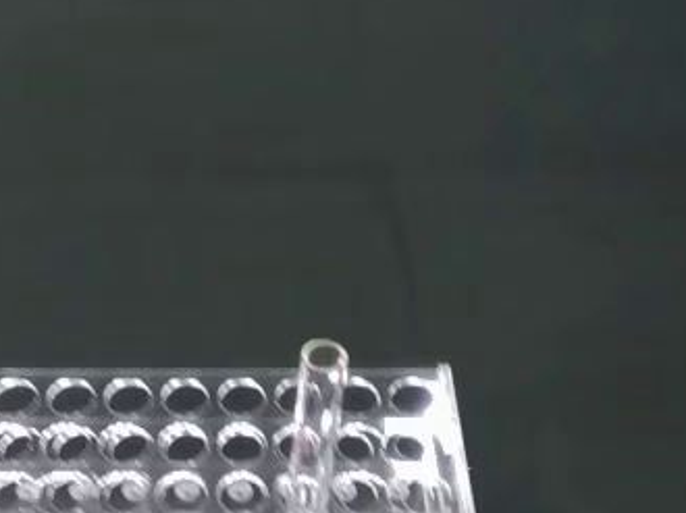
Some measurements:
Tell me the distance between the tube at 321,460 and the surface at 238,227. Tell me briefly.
26.5 centimeters
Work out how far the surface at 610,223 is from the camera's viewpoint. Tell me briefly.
Roughly 73.8 centimeters.
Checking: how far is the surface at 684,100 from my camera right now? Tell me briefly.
Around 83.0 centimeters.
